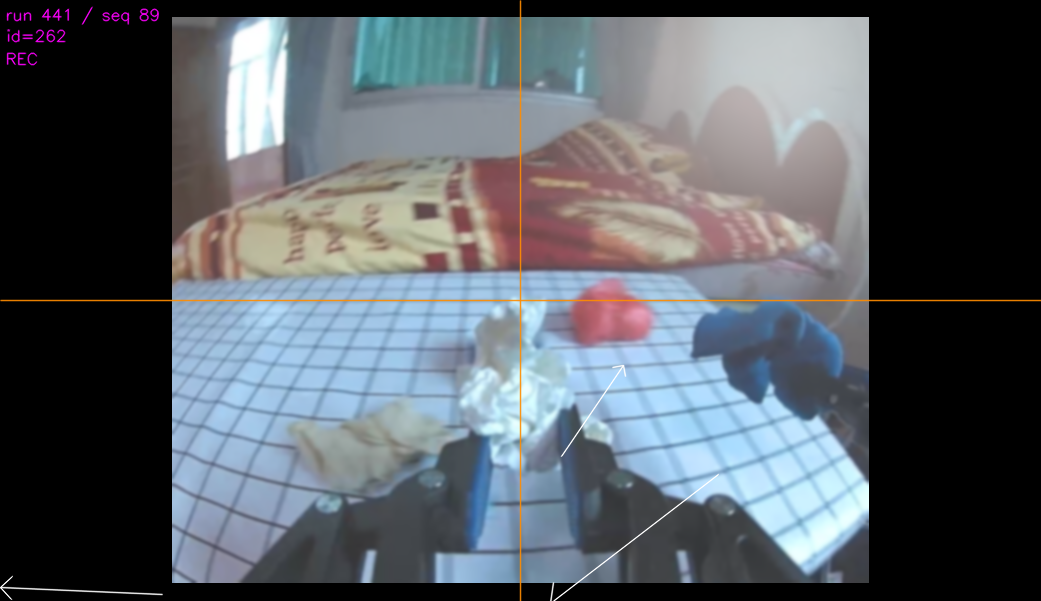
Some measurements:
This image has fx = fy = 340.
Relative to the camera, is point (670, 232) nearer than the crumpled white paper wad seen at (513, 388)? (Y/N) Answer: N
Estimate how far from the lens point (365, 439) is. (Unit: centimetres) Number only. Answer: 20.5
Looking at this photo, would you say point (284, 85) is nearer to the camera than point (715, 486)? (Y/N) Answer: N
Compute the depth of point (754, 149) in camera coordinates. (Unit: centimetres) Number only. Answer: 105.9
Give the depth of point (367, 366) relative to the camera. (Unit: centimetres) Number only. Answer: 33.3
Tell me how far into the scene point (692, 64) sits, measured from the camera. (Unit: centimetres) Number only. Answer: 145.2
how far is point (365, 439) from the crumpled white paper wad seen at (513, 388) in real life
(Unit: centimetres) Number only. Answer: 15.7
